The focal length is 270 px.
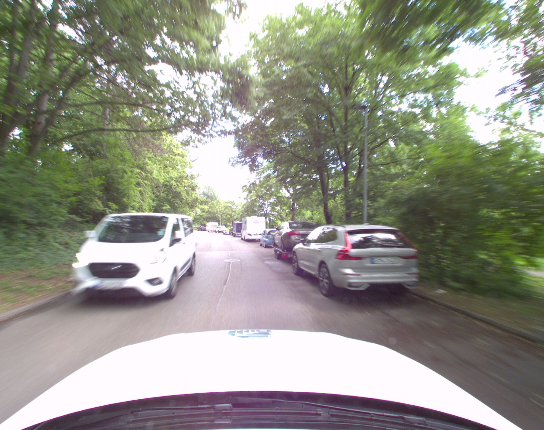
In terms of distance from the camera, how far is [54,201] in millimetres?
8774

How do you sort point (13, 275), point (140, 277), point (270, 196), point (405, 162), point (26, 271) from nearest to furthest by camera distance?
point (140, 277)
point (13, 275)
point (26, 271)
point (405, 162)
point (270, 196)

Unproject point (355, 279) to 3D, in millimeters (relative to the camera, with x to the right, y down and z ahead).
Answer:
(1639, 1289, 5529)

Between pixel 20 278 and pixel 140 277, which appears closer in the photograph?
pixel 140 277

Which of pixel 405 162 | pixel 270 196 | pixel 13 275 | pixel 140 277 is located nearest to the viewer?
pixel 140 277

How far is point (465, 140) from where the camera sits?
6.17 metres

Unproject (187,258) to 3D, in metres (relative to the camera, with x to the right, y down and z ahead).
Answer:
(-2.44, 1.22, 7.40)

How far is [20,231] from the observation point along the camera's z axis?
7244mm

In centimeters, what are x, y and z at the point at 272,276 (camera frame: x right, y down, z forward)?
(-1, 196, 853)

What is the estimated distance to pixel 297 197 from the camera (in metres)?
19.9

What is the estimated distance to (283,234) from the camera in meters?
11.8

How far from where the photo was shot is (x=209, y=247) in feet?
73.7

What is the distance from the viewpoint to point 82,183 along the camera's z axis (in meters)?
11.9

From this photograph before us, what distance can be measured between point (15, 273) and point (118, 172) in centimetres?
1035

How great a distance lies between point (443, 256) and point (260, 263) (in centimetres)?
666

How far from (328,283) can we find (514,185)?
14.3ft

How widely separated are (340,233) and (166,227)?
475cm

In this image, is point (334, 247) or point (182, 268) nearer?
point (334, 247)

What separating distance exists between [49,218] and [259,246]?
1597 cm

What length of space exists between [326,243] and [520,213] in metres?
3.67

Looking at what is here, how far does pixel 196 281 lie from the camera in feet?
24.7

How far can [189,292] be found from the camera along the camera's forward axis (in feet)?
20.6

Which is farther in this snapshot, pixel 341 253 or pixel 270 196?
pixel 270 196
